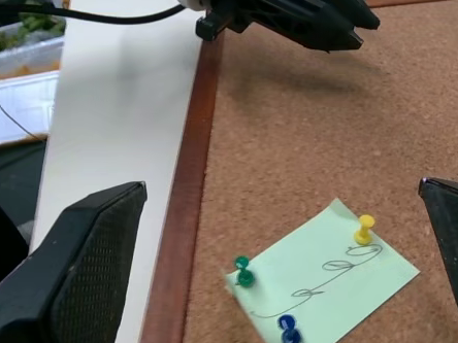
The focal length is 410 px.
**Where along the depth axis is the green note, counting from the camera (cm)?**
16.9

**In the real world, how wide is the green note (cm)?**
5.9

